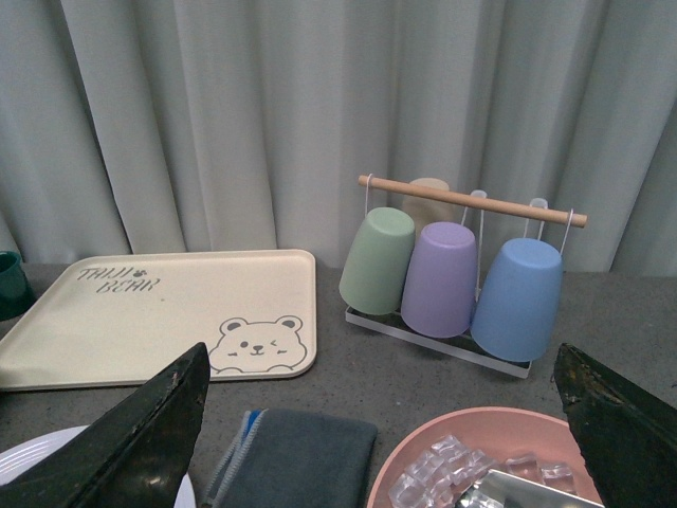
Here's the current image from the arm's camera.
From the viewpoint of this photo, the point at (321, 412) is 16.9 inches away.
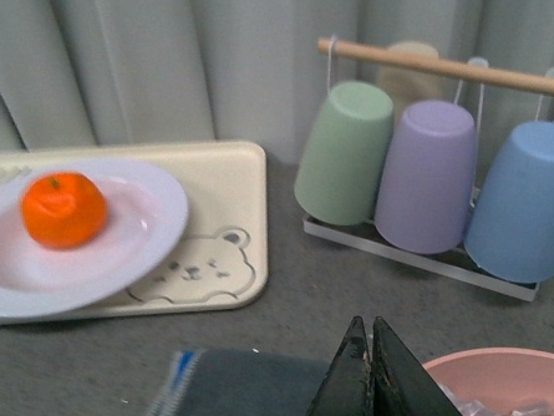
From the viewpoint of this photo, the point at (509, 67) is 22.0 inches away.
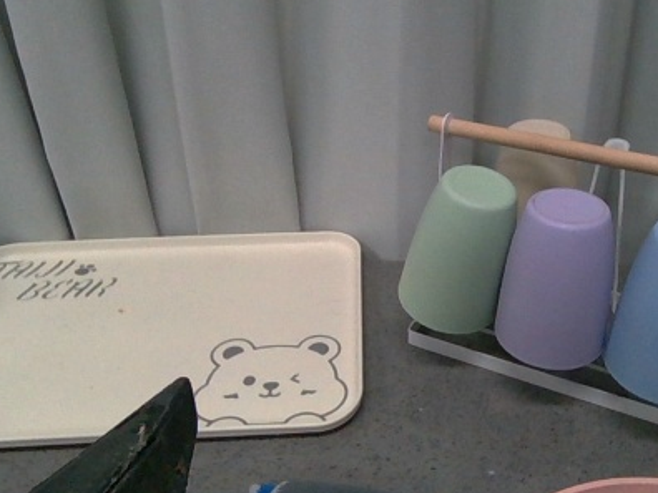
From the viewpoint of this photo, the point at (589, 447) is 17.5 inches away.
